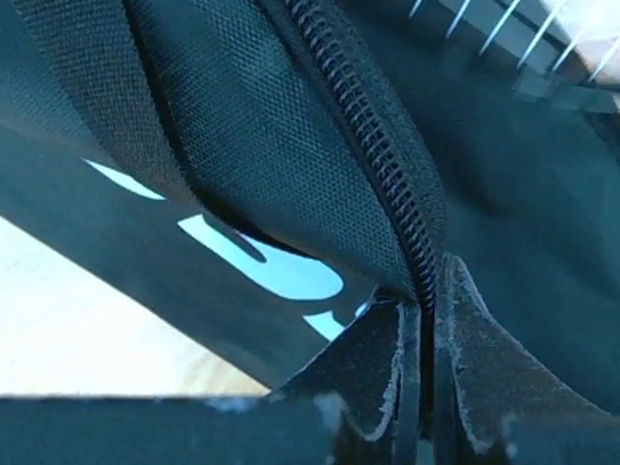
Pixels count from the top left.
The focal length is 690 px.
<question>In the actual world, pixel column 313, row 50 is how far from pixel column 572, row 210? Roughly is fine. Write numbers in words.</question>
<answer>Nineteen centimetres</answer>
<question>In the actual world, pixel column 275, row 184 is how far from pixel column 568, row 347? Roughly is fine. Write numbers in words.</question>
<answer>Nineteen centimetres</answer>
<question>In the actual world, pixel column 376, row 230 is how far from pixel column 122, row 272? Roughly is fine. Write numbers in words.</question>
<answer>Sixteen centimetres</answer>
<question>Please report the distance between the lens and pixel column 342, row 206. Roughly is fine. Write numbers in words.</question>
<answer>Eleven centimetres</answer>
